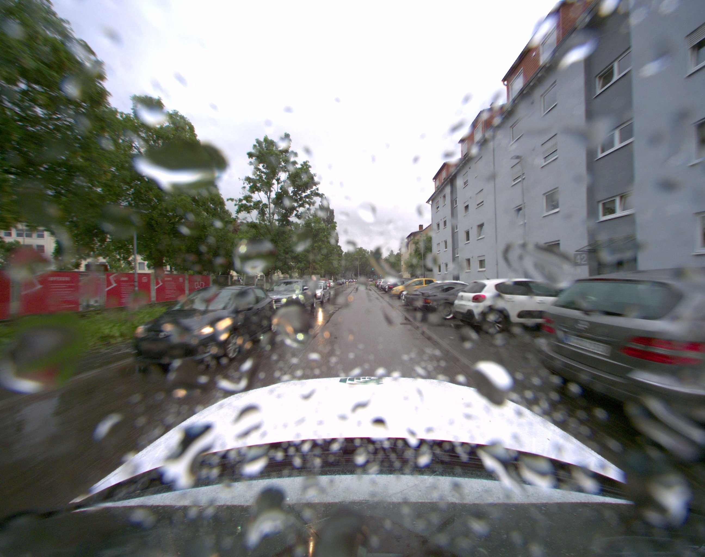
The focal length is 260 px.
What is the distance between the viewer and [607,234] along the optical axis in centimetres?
1130

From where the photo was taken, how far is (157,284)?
13546 mm

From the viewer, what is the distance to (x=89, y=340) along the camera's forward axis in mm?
6371

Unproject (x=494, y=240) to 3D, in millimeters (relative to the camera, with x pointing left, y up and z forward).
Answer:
(-10578, 2797, 20340)

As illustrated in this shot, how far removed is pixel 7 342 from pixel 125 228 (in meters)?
16.4

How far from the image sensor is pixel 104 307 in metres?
10.7

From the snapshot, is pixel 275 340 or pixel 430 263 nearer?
pixel 275 340

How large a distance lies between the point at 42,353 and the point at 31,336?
2.39 ft

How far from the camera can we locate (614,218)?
11011 mm

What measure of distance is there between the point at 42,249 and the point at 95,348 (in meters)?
90.9

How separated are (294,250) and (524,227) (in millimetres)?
27606

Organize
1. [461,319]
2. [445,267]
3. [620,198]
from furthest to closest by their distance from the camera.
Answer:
[445,267]
[620,198]
[461,319]

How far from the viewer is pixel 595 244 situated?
11609mm

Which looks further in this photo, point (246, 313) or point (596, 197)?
point (596, 197)

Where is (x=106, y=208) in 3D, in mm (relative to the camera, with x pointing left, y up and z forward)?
(11468, 3095, 12044)

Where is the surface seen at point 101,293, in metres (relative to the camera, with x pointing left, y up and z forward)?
(10.26, -0.67, 10.56)

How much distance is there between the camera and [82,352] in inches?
229

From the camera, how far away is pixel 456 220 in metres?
29.2

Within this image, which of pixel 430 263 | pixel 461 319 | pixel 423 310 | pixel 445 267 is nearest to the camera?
pixel 461 319

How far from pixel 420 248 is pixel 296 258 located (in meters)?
20.6

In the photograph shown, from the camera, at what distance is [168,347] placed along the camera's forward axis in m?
4.47

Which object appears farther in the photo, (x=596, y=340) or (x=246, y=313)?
(x=246, y=313)

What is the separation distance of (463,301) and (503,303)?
102cm
